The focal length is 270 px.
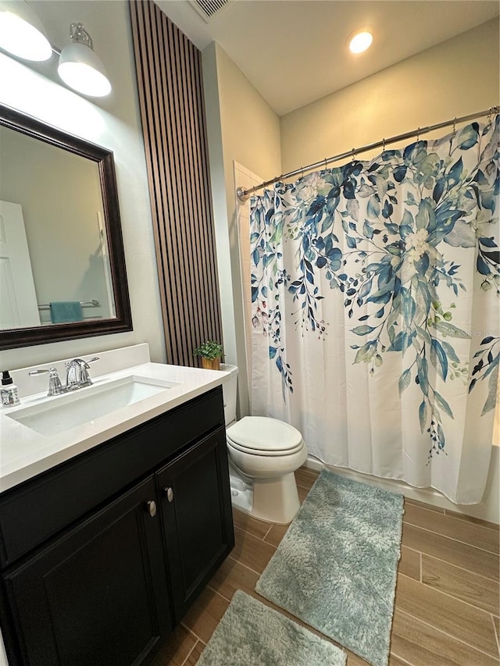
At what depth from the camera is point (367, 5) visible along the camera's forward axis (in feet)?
4.69

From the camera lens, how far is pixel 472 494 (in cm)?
137

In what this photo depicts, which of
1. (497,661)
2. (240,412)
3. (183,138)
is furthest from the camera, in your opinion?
(240,412)

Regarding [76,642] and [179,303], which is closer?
[76,642]

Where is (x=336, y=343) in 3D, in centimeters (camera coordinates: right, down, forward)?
(51, 6, 161)

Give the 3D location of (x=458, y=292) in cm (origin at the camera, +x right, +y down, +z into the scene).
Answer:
(96, -19, 125)

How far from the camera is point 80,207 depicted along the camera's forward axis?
116 cm

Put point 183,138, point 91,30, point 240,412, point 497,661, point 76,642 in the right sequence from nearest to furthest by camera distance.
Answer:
1. point 76,642
2. point 497,661
3. point 91,30
4. point 183,138
5. point 240,412

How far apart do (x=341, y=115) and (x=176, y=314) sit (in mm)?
1952

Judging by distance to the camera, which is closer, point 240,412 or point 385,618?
point 385,618

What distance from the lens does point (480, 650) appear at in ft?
2.99

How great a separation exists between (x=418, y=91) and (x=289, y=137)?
3.06 ft

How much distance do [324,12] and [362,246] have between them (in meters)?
1.26

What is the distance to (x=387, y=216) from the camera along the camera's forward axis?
137cm

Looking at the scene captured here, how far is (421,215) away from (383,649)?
5.62ft

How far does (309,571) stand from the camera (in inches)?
46.3

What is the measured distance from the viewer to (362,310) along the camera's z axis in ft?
4.91

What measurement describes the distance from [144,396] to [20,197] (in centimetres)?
87

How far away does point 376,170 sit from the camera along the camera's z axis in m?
1.36

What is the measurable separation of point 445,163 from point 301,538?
1884 mm

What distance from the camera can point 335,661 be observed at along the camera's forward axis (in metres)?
0.89

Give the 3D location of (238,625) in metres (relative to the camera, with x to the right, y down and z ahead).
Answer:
(-0.04, 1.07, 0.99)
